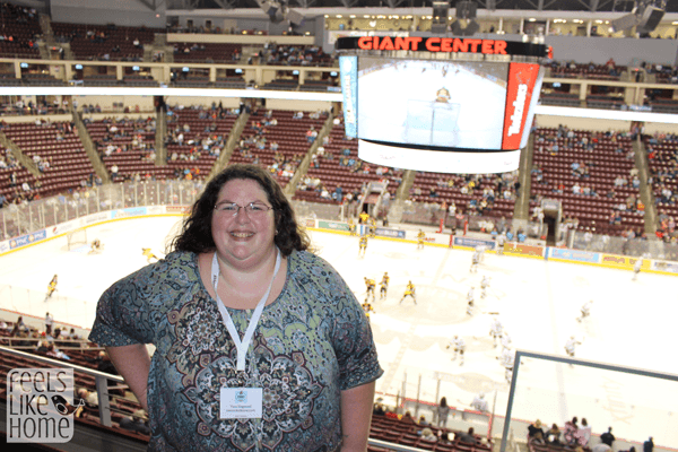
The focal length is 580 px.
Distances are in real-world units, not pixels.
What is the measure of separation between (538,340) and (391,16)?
31527mm

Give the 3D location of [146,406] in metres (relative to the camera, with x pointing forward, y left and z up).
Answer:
(2.80, 0.93, -0.87)

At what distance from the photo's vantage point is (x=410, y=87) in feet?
57.0

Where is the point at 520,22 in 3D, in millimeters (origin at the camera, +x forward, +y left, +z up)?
(41156, -12893, 14499)

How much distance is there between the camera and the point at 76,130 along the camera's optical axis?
115 feet

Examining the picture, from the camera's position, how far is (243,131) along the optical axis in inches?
1560

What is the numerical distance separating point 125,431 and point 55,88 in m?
35.9

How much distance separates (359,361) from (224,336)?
595 millimetres

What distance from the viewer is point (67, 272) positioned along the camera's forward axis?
21.8 metres

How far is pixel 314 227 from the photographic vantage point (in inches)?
1181

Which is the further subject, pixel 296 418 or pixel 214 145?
pixel 214 145

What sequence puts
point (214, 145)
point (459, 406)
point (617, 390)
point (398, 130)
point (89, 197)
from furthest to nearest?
1. point (214, 145)
2. point (89, 197)
3. point (398, 130)
4. point (459, 406)
5. point (617, 390)

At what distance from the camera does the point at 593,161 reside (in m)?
33.1

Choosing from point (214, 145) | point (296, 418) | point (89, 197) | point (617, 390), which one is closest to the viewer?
point (296, 418)

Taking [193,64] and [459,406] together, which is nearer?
[459,406]

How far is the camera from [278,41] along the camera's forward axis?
1754 inches

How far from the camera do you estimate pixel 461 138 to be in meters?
17.6

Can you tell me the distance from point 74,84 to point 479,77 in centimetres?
2760

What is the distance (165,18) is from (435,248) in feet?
106

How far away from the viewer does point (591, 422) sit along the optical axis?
317 cm

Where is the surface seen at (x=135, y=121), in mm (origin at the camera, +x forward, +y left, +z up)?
(38406, 13530, 6934)

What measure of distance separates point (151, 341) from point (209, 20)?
48.4 m

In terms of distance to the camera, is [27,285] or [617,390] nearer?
[617,390]
